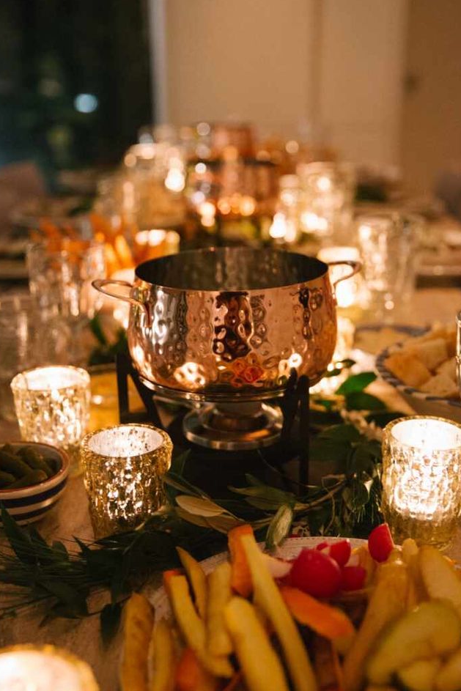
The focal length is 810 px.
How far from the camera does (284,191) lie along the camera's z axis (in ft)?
7.29

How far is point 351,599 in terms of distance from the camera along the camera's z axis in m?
0.67

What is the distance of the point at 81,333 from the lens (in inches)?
55.4

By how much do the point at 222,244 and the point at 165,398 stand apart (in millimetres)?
997

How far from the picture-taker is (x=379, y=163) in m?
5.70

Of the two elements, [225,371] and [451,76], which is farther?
[451,76]

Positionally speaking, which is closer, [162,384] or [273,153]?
[162,384]

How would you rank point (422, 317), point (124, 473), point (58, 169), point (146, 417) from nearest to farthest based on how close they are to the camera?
point (124, 473) → point (146, 417) → point (422, 317) → point (58, 169)

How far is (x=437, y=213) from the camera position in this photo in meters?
2.79

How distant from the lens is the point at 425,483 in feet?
2.66

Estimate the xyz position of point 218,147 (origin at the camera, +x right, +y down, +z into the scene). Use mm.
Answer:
(-39, -626, 2581)

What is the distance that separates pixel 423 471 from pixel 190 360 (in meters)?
0.27

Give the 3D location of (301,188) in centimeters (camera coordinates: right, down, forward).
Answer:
(20, -43, 225)

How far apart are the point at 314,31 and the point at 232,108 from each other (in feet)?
2.41

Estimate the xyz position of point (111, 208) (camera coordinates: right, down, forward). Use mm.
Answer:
(-326, -373, 2221)

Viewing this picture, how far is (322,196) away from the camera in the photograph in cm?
227

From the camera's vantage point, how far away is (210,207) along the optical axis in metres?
2.09

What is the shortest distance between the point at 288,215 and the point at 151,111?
3732 mm

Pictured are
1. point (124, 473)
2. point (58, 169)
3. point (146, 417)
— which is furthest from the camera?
point (58, 169)

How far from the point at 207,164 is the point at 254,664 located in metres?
1.63

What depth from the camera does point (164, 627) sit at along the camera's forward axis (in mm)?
651

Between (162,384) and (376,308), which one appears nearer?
(162,384)

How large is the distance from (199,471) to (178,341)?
0.16 metres
